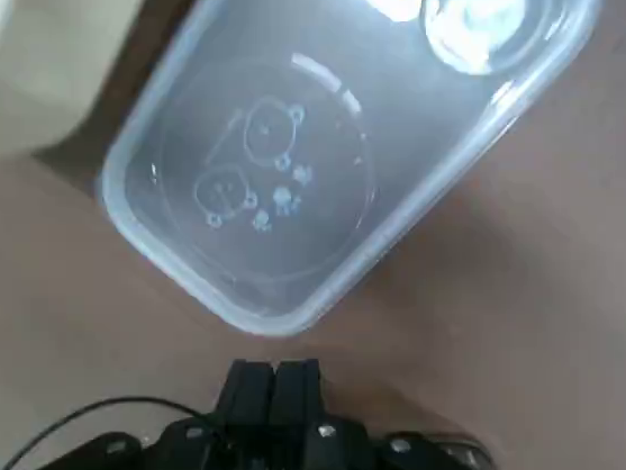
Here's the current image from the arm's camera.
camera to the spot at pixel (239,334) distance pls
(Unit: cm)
The depth is 20.1 centimeters.

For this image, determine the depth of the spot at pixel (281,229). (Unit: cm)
Close to 18.3 centimeters.

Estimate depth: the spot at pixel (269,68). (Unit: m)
Its depth is about 0.165 meters.

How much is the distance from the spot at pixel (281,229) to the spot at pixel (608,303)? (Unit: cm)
~13.2 centimeters

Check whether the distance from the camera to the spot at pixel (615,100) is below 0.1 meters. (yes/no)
No

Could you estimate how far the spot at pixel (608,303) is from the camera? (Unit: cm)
17.0 centimeters.

